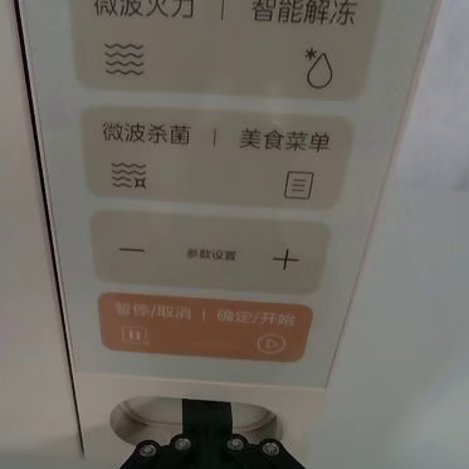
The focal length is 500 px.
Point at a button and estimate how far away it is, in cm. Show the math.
Pixel: (151, 249)
Edge pixels: (93, 246), (323, 259)
Span in pixels = sqrt((323 - 93)**2 + (259 - 246)**2) = 230 px
Physical span ~ 5.8 cm
Depth = focal length * physical span / span in pixels = 500 * 5.8 / 230 = 12.6 cm
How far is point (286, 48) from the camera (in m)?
0.097
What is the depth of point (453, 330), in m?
0.267
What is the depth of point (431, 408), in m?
0.225
